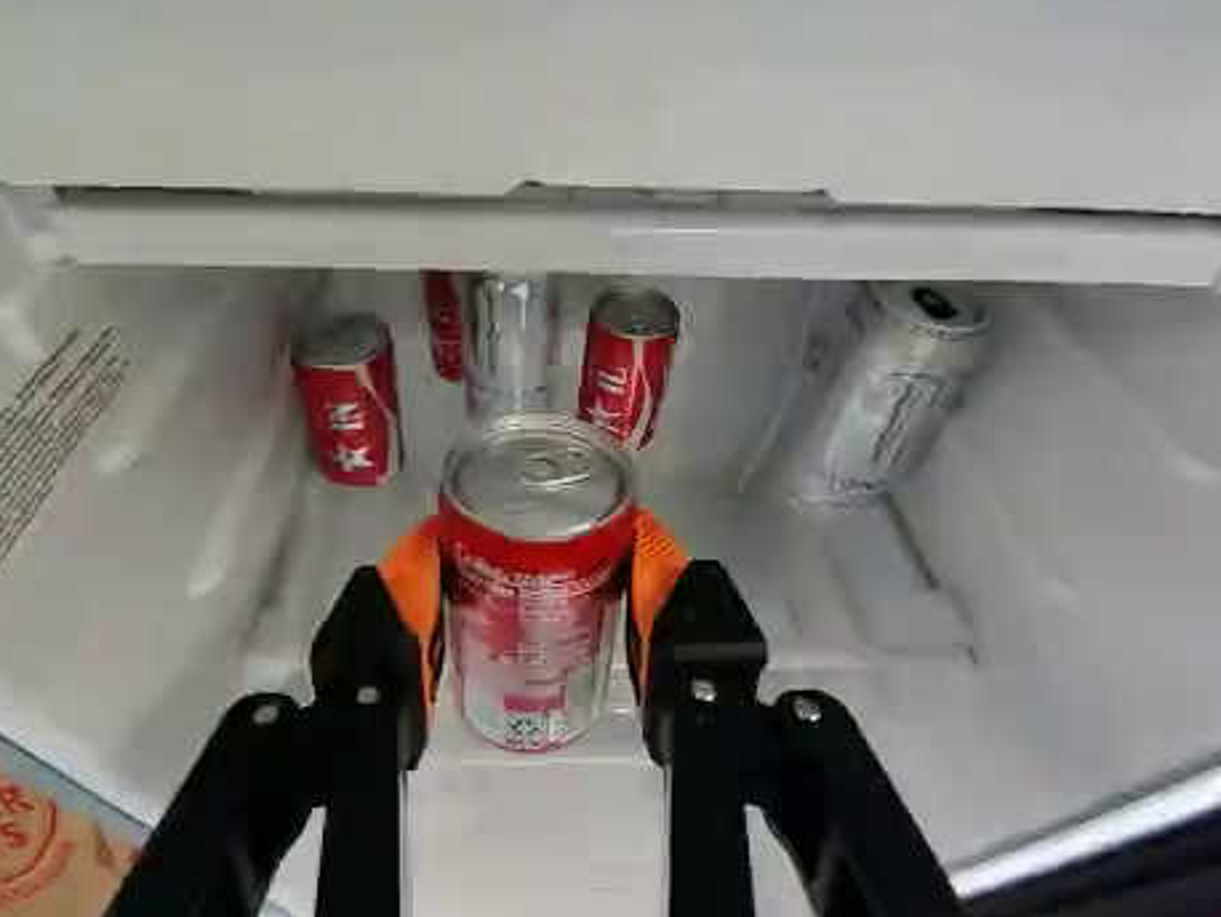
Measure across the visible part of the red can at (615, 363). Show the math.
Real size: about 5.2 cm
Endpoints: (585, 356), (666, 375)
Size in the image = sqrt((666 - 585)^2 + (375 - 356)^2) = 83 px
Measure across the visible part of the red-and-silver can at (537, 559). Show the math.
Real size: about 10.7 cm
Endpoints: (537, 417), (537, 750)
Size in the image = 750 - 417 = 333 px
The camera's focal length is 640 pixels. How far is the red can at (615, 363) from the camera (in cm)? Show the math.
Distance from the camera = focal length * real size / size in the image = 640 * 5.2 / 83 = 40.1 cm
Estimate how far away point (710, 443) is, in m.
0.589
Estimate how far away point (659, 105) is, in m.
0.141
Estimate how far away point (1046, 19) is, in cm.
12.9
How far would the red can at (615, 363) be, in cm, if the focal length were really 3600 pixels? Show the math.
Distance from the camera = focal length * real size / size in the image = 3600 * 5.2 / 83 = 225.5 cm
